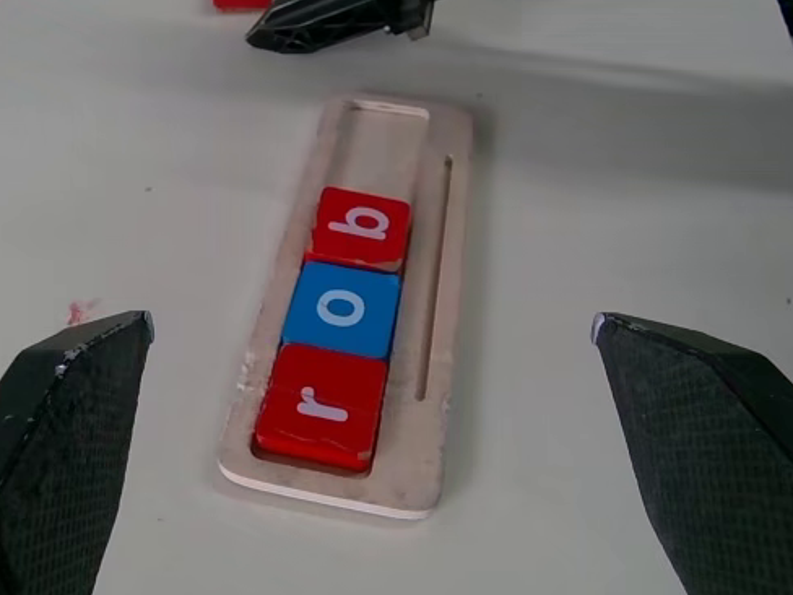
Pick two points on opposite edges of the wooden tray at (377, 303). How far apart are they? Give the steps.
Physical size ~ 5.8 cm
Opposite edges: (270, 282), (456, 319)
Apparent size = sqrt((456 - 270)**2 + (319 - 282)**2) = 190 px
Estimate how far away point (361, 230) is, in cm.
20.9
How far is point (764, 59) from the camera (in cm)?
29.3
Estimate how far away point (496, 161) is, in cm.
24.3
